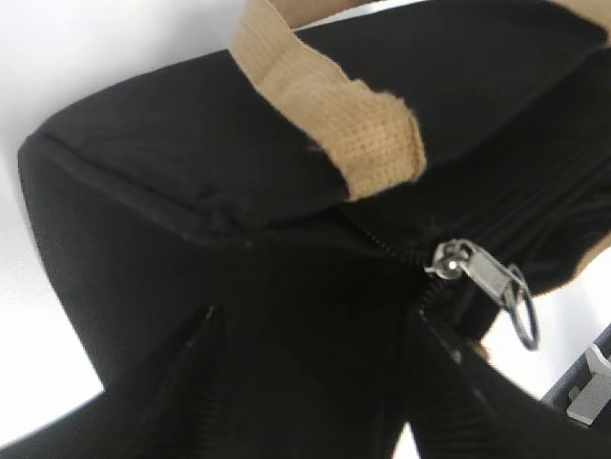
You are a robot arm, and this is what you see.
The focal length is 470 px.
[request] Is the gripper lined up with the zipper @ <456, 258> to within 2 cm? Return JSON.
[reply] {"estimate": false}
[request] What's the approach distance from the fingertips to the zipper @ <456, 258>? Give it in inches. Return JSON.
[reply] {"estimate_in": 0.4}
